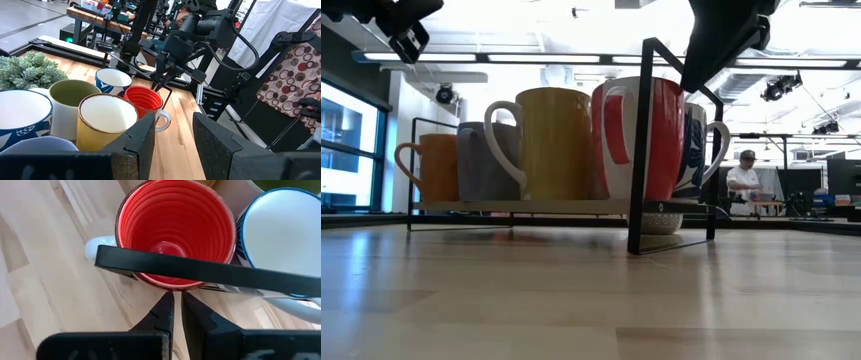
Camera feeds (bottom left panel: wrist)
the white-and-blue mug near (286, 230) z-depth: 12.5 cm
depth at point (252, 196): 15.4 cm
distance from camera to point (59, 211): 26.2 cm
